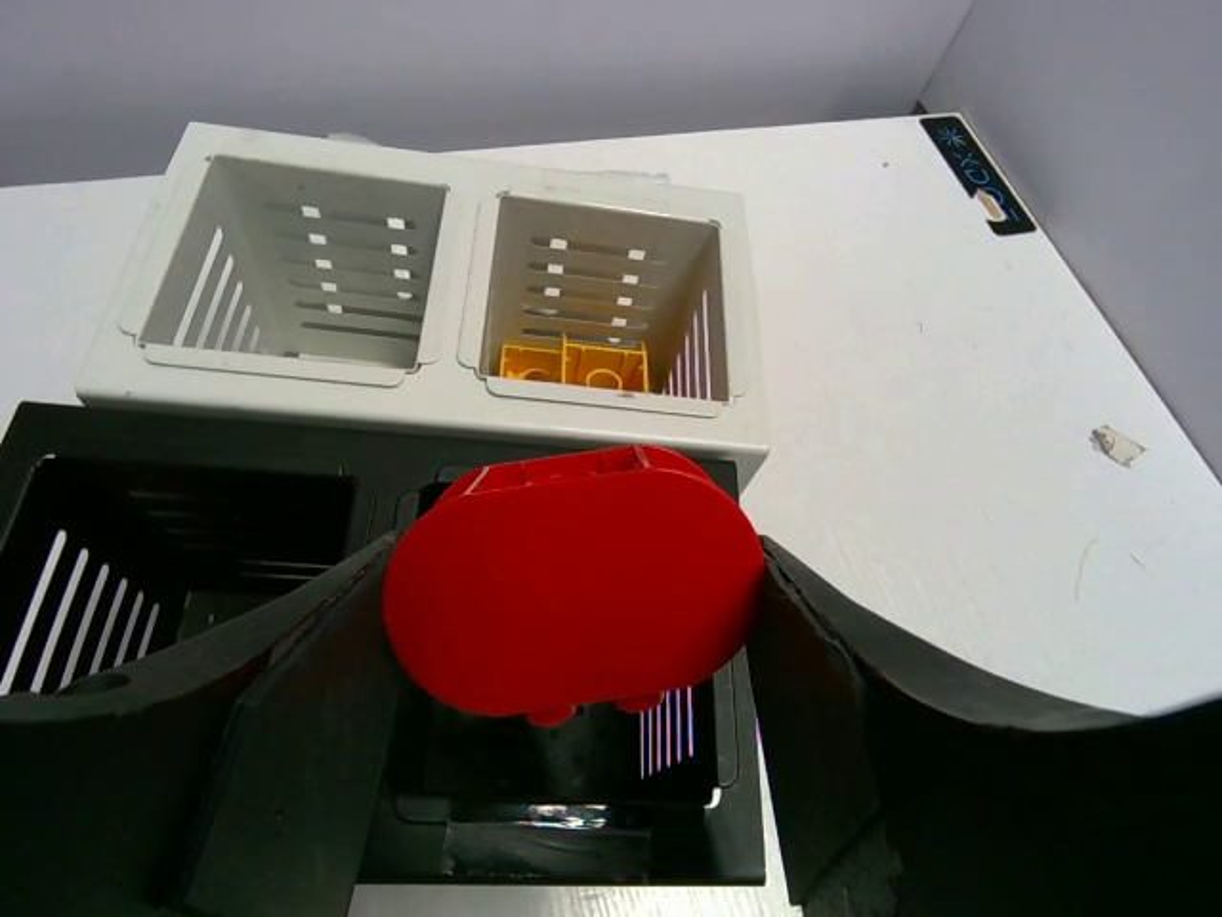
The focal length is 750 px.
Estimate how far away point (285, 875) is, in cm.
8.8
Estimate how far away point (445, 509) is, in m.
0.118
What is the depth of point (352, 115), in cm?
43.8
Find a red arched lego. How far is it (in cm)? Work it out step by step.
Pixel: (587, 577)
Endpoints: (384, 615), (763, 559)
Apparent size = √((763 - 384)² + (615 - 559)²) = 383 px
Real size ≈ 6.3 cm
Distance from the camera = focal length × real size / apparent size = 750 × 6.3 / 383 = 12.3 cm
